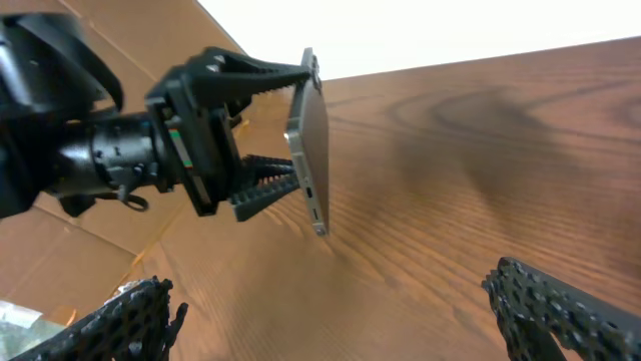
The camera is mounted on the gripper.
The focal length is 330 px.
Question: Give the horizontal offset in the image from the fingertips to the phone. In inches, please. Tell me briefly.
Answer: Around 0.2 inches left.

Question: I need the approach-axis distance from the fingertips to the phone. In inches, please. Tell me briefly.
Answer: Estimated 4.1 inches.

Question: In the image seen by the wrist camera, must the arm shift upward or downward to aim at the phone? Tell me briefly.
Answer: Up from the camera's view.

